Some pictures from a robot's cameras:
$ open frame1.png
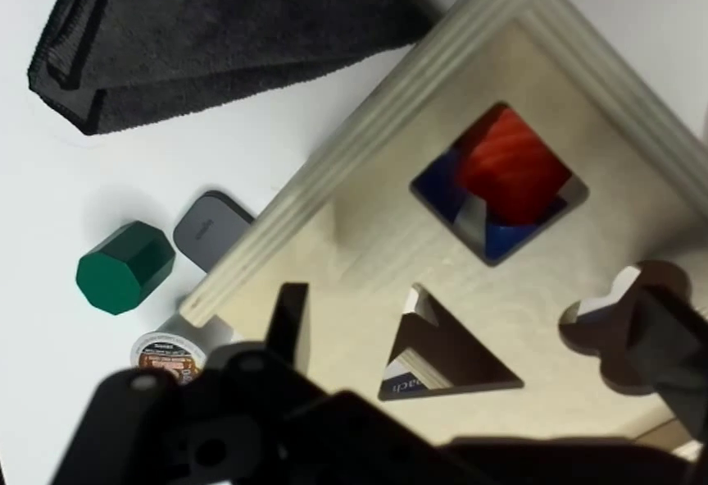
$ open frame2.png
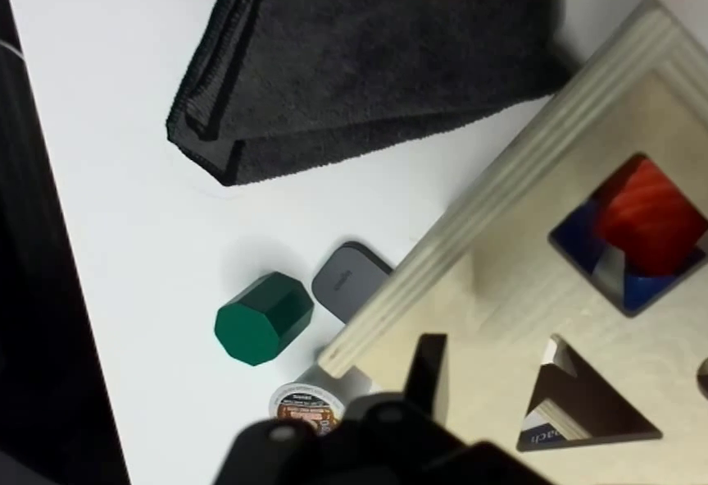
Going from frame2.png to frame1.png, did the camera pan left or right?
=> right
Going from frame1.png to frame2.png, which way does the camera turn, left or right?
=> left
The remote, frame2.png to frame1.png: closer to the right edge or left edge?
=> left edge
